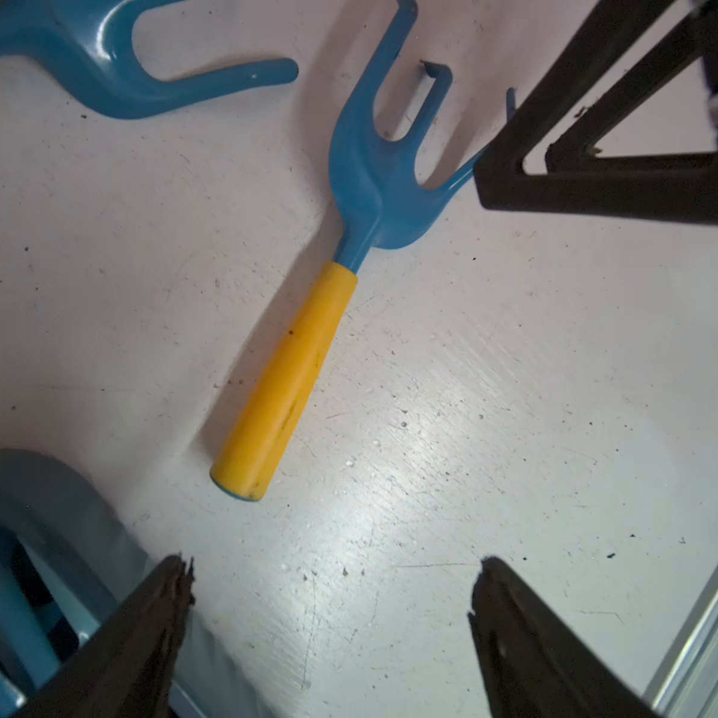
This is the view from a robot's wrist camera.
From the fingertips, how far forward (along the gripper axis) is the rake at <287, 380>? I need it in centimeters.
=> 8.6
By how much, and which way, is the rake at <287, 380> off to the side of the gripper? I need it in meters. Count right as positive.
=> -0.018
